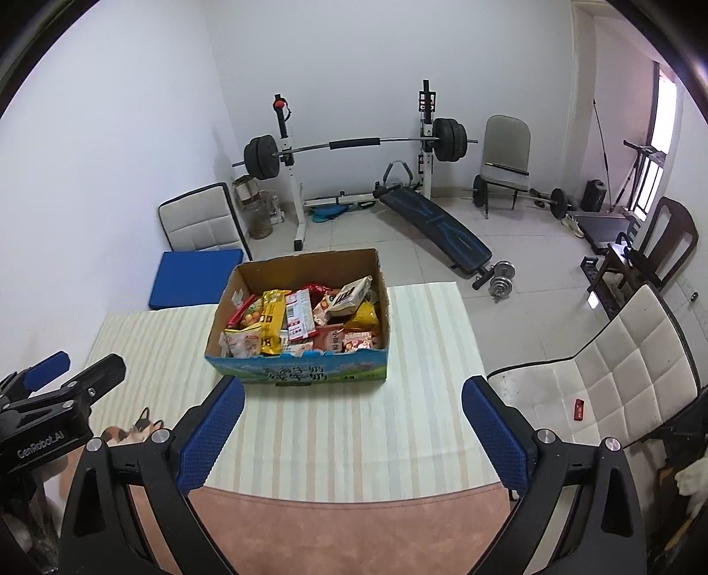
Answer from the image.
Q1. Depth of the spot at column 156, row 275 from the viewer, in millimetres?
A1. It's roughly 962 millimetres from the lens.

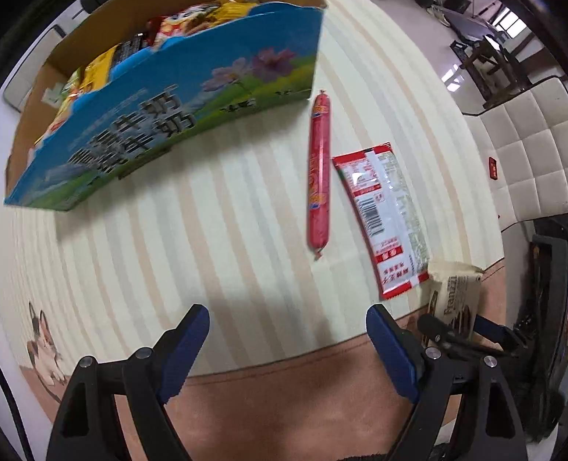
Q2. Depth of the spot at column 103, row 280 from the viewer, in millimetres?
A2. It's roughly 196 millimetres from the lens.

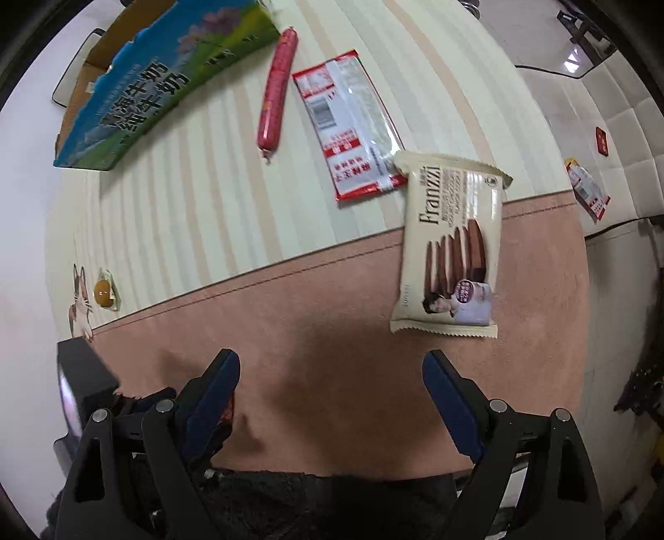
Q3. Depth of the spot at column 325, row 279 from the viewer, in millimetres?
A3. It's roughly 205 millimetres from the lens.

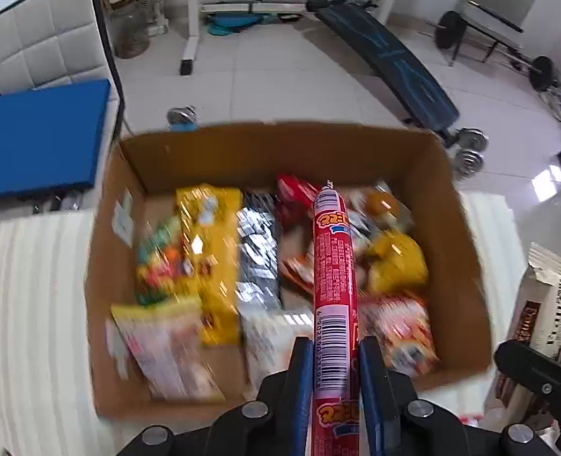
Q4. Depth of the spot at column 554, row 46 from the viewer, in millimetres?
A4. It's roughly 1447 millimetres from the lens.

